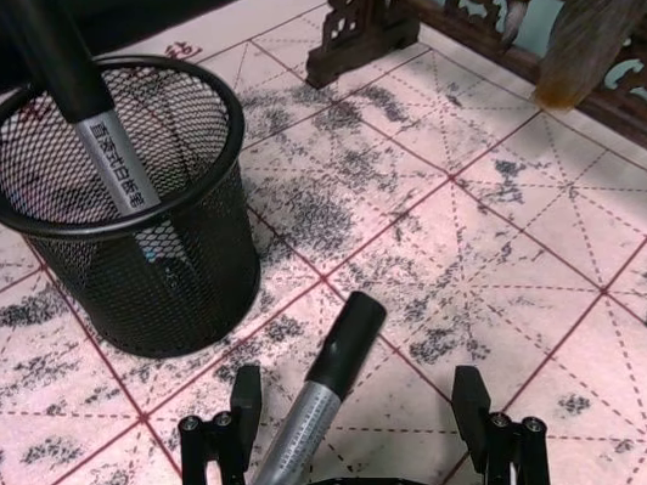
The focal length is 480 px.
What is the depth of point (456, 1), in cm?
27.5
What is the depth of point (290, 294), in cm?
23.5
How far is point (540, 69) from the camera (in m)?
0.251
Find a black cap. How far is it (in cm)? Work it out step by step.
Position in the image: (339, 362)
Opposite edges: (326, 386), (371, 298)
Size in pixels = √((371 - 326)² + (386 - 298)²) = 99 px
True size ≈ 4.3 cm
Distance = focal length · true size / size in pixels = 480 · 4.3 / 99 = 20.8 cm
